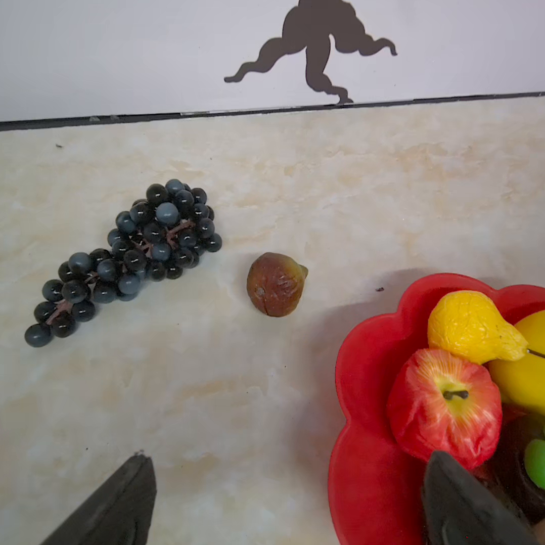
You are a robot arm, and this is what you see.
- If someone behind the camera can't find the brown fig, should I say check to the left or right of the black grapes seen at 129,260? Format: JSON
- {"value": "right"}
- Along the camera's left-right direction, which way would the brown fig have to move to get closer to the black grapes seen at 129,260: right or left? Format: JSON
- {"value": "left"}
